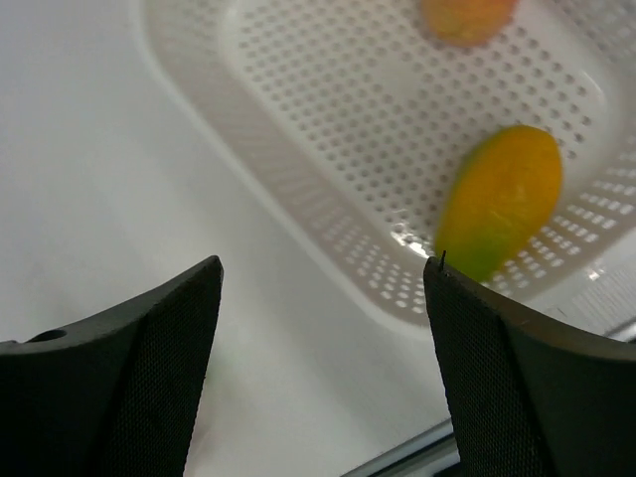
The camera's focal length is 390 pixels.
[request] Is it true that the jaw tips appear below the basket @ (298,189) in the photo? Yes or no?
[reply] Yes.
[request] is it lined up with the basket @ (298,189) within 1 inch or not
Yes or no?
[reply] no
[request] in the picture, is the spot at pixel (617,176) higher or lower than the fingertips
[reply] The spot at pixel (617,176) is higher in the picture.
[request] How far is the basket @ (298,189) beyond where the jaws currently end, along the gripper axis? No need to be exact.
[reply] The approach depth from the fingertips to the basket @ (298,189) is about 5 inches.
